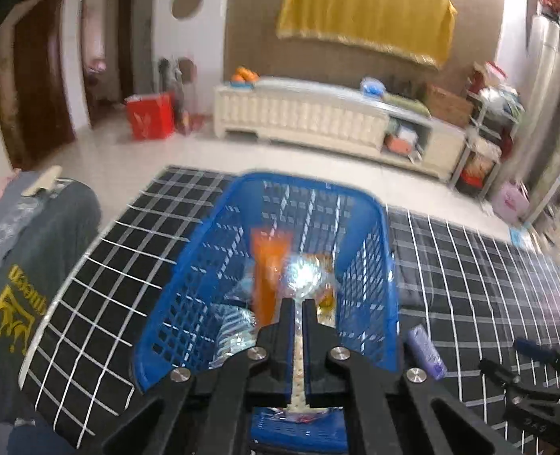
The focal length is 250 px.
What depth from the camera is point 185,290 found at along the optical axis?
18.7 centimetres

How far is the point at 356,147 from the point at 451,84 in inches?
36.66

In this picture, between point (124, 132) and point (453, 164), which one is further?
point (124, 132)

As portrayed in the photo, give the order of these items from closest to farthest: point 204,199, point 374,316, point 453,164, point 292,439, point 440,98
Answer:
point 292,439, point 374,316, point 204,199, point 440,98, point 453,164

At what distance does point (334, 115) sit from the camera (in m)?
1.359

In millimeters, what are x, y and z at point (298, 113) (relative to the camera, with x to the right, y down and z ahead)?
(106, -699, 1390)

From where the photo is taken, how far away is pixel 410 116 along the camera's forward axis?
4.027 ft

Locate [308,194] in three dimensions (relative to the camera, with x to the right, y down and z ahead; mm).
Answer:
(33, -39, 285)

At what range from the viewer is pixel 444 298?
308 mm

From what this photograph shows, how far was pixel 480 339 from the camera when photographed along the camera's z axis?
9.92 inches

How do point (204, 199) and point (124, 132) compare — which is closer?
point (204, 199)

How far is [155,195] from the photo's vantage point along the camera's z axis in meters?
0.448

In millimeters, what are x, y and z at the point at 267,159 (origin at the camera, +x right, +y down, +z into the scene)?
(-77, -409, 1435)

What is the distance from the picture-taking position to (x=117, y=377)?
7.87 inches

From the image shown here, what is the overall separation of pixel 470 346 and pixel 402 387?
0.326 metres

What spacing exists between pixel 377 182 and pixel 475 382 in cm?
128.1

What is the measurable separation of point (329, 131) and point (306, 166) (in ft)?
0.975

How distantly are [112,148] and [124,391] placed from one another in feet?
6.512

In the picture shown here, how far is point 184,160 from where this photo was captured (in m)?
1.391

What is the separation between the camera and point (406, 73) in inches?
50.51

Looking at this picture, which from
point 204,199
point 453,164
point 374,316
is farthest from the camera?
point 453,164

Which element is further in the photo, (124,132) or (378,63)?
(124,132)

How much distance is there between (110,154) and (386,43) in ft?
6.858
